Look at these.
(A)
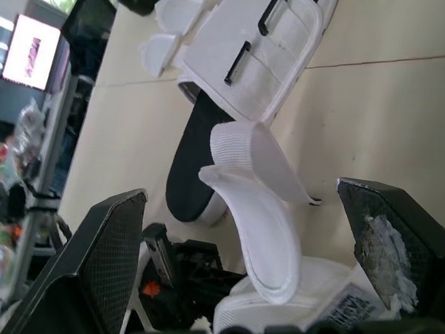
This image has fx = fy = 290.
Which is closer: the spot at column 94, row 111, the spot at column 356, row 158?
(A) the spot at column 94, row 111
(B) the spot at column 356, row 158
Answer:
(B)
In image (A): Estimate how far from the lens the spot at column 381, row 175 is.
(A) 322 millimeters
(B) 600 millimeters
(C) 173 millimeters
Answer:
(C)
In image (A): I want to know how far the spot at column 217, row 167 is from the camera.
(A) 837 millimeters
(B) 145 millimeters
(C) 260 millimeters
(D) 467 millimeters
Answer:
(B)
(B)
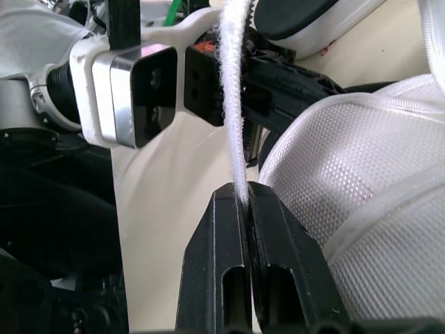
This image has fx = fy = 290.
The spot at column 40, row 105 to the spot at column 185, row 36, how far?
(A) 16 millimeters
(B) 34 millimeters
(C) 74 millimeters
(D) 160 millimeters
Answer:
(D)
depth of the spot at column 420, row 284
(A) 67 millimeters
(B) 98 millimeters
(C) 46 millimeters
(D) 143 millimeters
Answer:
(A)
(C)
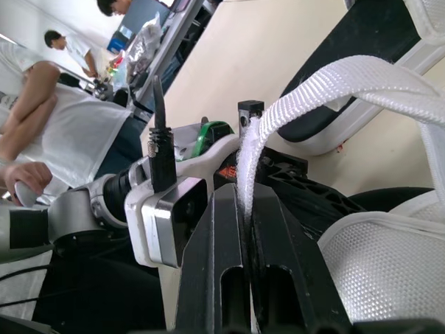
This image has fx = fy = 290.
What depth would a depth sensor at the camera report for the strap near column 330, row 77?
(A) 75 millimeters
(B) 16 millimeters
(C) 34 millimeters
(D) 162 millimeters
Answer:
(A)
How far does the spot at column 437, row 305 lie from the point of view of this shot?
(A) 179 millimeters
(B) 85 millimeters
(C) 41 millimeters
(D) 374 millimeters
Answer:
(B)
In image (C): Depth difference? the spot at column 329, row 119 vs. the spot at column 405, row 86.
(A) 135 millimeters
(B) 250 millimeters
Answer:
(A)
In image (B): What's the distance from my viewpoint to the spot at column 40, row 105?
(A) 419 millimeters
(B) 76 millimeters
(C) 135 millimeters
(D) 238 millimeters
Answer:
(D)
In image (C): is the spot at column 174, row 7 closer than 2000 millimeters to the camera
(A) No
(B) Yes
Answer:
(B)
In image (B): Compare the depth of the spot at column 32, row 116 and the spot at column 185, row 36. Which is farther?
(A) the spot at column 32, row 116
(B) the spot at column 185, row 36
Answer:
(A)
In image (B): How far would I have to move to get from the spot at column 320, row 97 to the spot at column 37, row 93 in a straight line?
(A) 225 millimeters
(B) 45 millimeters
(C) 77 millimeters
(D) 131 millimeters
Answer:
(A)
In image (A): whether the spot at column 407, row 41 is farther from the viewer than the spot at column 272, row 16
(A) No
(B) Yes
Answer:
(A)
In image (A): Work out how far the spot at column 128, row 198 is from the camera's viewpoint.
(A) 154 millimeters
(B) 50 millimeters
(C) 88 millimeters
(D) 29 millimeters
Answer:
(C)
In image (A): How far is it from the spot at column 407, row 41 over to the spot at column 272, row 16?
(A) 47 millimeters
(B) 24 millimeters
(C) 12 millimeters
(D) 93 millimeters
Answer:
(D)
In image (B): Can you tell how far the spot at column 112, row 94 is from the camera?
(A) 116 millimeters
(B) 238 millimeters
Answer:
(A)
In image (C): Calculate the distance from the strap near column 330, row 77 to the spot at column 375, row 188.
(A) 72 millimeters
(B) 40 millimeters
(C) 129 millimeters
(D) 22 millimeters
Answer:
(C)
